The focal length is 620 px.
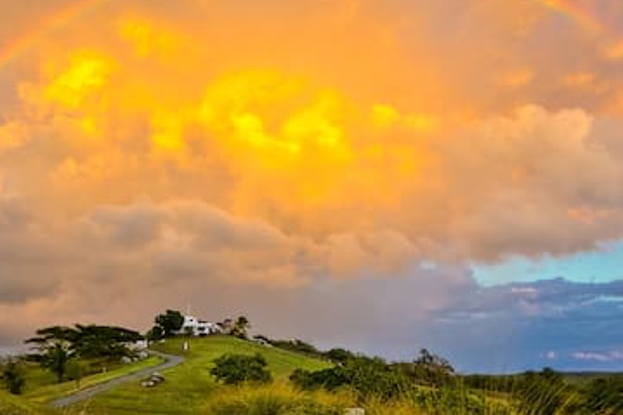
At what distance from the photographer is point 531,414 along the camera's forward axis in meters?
5.24

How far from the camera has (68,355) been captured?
61.4m

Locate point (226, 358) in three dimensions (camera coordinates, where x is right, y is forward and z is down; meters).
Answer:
(-4.14, 30.58, 7.53)

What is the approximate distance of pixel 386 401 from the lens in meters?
8.40

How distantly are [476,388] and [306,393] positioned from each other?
10860 millimetres

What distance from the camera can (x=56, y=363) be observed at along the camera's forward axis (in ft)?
191

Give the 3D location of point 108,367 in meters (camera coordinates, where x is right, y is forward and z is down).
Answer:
(-23.17, 71.60, 18.51)

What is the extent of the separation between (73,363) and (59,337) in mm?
3516

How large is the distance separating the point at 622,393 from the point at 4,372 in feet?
182

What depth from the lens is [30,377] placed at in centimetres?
6482

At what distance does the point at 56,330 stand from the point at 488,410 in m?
68.1

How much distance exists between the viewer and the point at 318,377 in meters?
22.7

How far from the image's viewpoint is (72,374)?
62.6 meters

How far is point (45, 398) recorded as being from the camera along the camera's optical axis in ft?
132

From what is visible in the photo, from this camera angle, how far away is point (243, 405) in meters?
14.1

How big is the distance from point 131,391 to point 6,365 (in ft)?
64.4

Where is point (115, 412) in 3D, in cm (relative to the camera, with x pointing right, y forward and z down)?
(-961, 3068, 1018)
